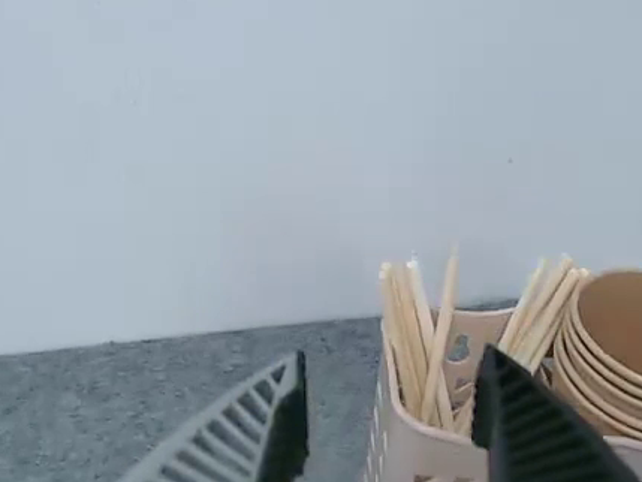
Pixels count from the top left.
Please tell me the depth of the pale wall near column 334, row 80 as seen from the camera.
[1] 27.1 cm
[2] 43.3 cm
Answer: [2]
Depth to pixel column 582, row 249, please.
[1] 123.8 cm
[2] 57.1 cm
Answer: [2]
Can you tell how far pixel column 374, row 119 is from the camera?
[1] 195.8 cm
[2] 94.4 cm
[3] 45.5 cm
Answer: [3]
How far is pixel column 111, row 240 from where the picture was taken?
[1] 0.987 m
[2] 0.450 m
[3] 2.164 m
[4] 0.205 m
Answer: [2]
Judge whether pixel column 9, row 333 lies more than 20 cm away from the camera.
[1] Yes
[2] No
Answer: [1]
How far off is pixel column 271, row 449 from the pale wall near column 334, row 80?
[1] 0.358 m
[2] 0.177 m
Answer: [1]
